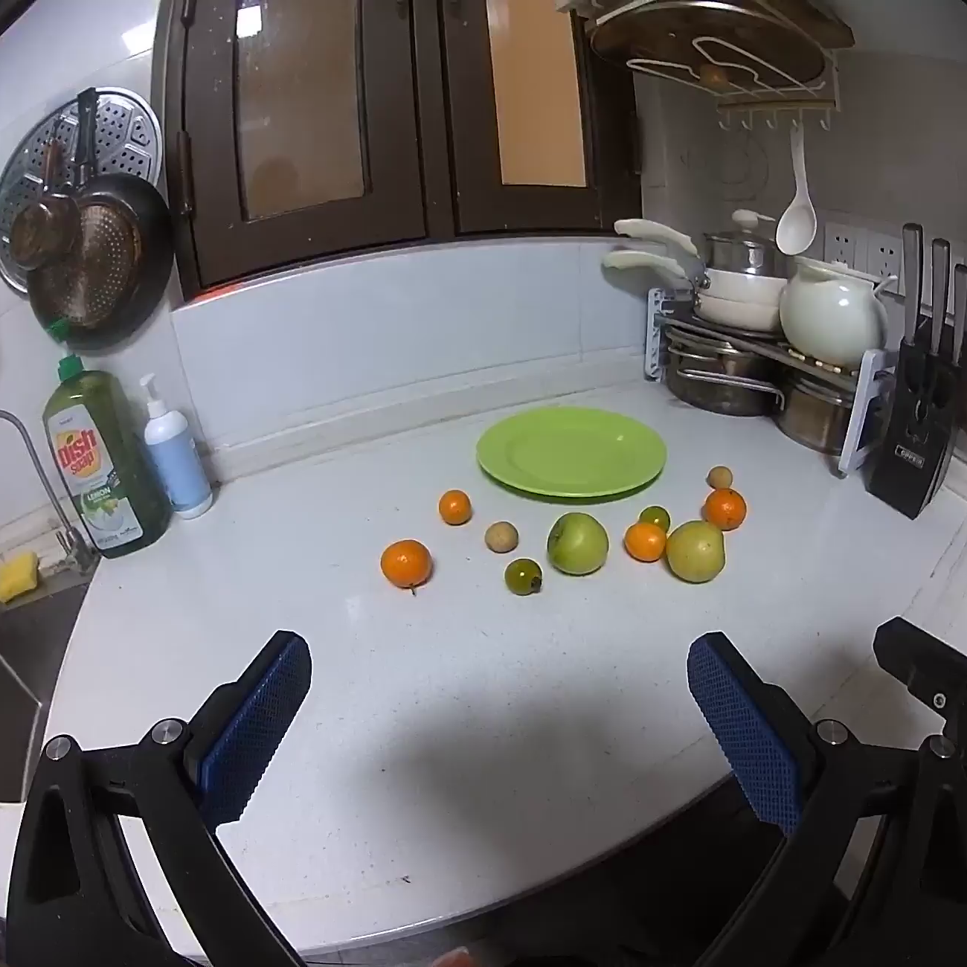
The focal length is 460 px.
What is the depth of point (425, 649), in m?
0.320
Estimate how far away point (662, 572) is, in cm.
37.0
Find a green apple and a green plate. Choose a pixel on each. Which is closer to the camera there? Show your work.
Green apple: pixel (576, 545), depth ≈ 35.4 cm
Green plate: pixel (551, 451), depth ≈ 55.2 cm
Compare the depths: 35.4 < 55.2
Closer: green apple
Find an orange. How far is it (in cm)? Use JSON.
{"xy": [643, 538], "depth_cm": 37.4}
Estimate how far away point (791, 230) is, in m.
0.477
